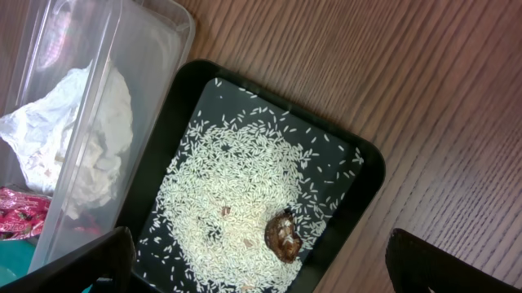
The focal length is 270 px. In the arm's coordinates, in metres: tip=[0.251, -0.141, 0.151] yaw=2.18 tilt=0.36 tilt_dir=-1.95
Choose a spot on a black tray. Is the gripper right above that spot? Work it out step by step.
Black tray: at (200, 72)
Spot straight below the gripper: (293, 161)
Error right in the picture ≈ -0.085 m
Error up in the picture ≈ 0.081 m
Picture right, in the arm's axes = (cos(yaw), sin(yaw)) = (cos(2.18), sin(2.18)) = (-0.572, 0.820)
Picture up, in the arm's axes = (-sin(yaw), cos(yaw)) = (-0.820, -0.572)
Move = error right × picture right + error up × picture up = -0.085 × (-0.572, 0.820) + 0.081 × (-0.820, -0.572) = (-0.018, -0.116) m
Goal = tip + move = (0.251, -0.141) + (-0.018, -0.116) = (0.233, -0.257) m
Distance to move = √((-0.018)² + (-0.116)²) = 0.117 m
Lined up (within 0.02 m)? 0.117 ≥ 0.02, so no
